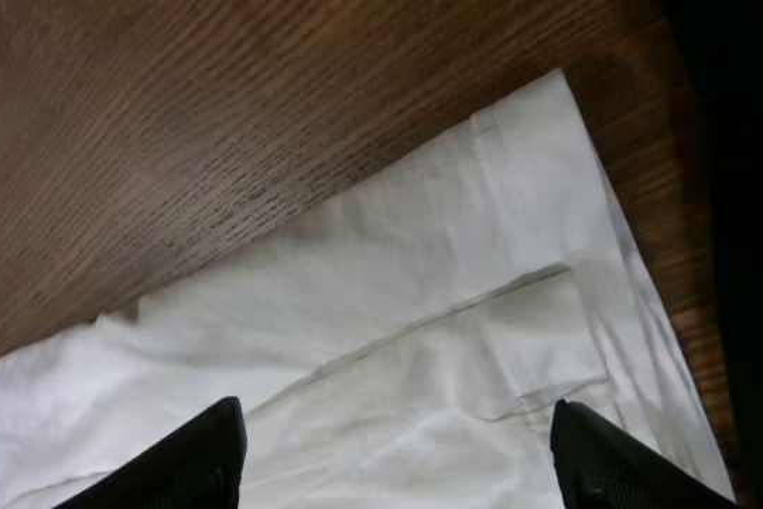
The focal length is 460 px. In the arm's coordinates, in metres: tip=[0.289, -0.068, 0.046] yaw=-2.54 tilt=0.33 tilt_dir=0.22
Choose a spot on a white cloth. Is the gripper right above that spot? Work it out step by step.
White cloth: at (445, 304)
Going straight down, the gripper lands at: (458, 321)
Error right in the picture ≈ -0.004 m
Error up in the picture ≈ 0.005 m
Picture right, in the arm's axes = (cos(yaw), sin(yaw)) = (cos(-2.54), sin(-2.54)) = (-0.824, -0.566)
Picture up, in the arm's axes = (-sin(yaw), cos(yaw)) = (0.566, -0.824)
Move = error right × picture right + error up × picture up = -0.004 × (-0.824, -0.566) + 0.005 × (0.566, -0.824) = (0.006, -0.002) m
Goal = tip + move = (0.289, -0.068) + (0.006, -0.002) = (0.295, -0.070) m
Distance to move = √(0.006² + (-0.002)²) = 0.006 m
Lined up (within 0.02 m)? 0.006 < 0.02, so yes
